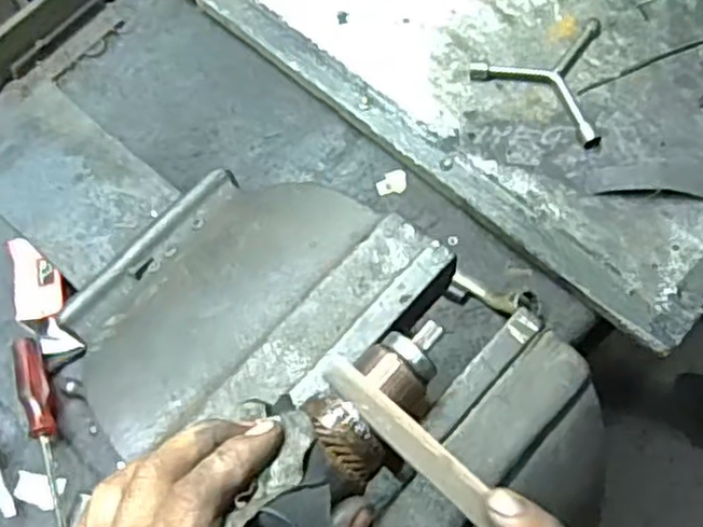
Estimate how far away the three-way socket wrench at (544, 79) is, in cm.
70.6
